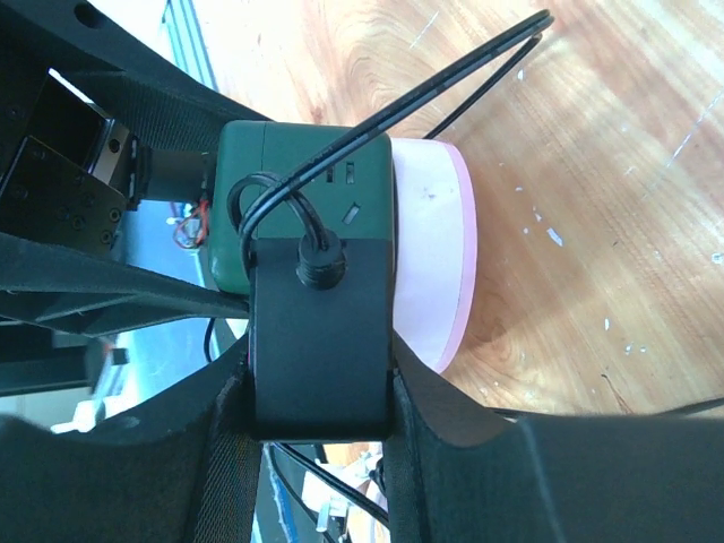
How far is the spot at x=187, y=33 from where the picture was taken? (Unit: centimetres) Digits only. 56.8
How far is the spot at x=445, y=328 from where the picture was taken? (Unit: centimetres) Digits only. 17.1
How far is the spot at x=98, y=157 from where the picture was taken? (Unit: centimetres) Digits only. 19.4
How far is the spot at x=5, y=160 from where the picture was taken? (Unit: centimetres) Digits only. 15.5
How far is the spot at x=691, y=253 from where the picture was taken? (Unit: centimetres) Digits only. 15.5
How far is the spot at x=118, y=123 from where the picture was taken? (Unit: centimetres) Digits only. 20.1
